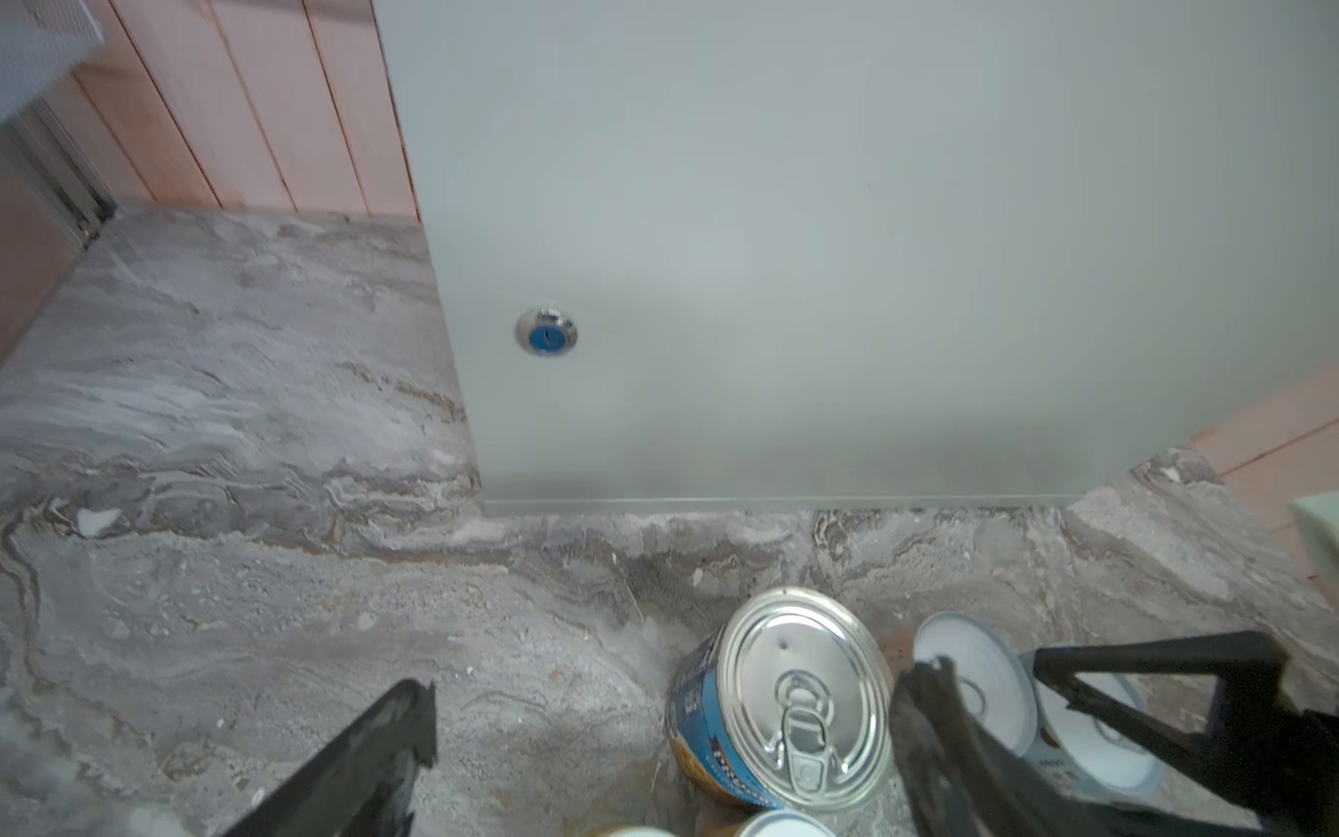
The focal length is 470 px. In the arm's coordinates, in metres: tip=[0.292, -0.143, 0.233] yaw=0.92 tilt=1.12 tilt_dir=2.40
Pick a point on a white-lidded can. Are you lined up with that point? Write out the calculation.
White-lidded can: pixel (997, 692)
Where the gripper would land if lowered straight down: (583, 772)
Gap right in the image: about 0.235 m
Gap up in the image: about 0.031 m
Image right, in the arm's axes = (cos(yaw), sin(yaw)) = (cos(0.92), sin(0.92)) = (0.606, 0.796)
Image up, in the arm's axes = (-sin(yaw), cos(yaw)) = (-0.796, 0.606)
Move = gap right * image right + gap up * image up = 0.235 * (0.606, 0.796) + 0.031 * (-0.796, 0.606) = (0.118, 0.206) m
New position = tip + move = (0.292, -0.143) + (0.118, 0.206) = (0.410, 0.063) m
Distance to move = sqrt(0.118^2 + 0.206^2) = 0.237 m
Lined up (within 0.02 m)? 0.237 >= 0.02, so no
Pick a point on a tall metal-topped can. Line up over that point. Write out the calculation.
Tall metal-topped can: pixel (783, 690)
Where the gripper would land if lowered straight down: (583, 772)
Gap right in the image: about 0.081 m
Gap up in the image: about 0.023 m
Image right, in the arm's axes = (cos(yaw), sin(yaw)) = (cos(0.92), sin(0.92)) = (0.606, 0.796)
Image up, in the arm's axes = (-sin(yaw), cos(yaw)) = (-0.796, 0.606)
Move = gap right * image right + gap up * image up = 0.081 * (0.606, 0.796) + 0.023 * (-0.796, 0.606) = (0.031, 0.078) m
New position = tip + move = (0.292, -0.143) + (0.031, 0.078) = (0.323, -0.065) m
Distance to move = sqrt(0.031^2 + 0.078^2) = 0.084 m
Lined up to begin with (within 0.02 m)? 0.084 >= 0.02, so no
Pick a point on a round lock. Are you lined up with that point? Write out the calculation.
Round lock: pixel (546, 333)
Where the gripper would land if lowered straight down: (583, 772)
Gap right in the image: about -0.038 m
Gap up in the image: about 0.141 m
Image right, in the arm's axes = (cos(yaw), sin(yaw)) = (cos(0.92), sin(0.92)) = (0.606, 0.796)
Image up, in the arm's axes = (-sin(yaw), cos(yaw)) = (-0.796, 0.606)
Move = gap right * image right + gap up * image up = -0.038 * (0.606, 0.796) + 0.141 * (-0.796, 0.606) = (-0.135, 0.055) m
New position = tip + move = (0.292, -0.143) + (-0.135, 0.055) = (0.157, -0.088) m
Distance to move = sqrt((-0.135)^2 + 0.055^2) = 0.146 m
Lined up (within 0.02 m)? 0.146 >= 0.02, so no
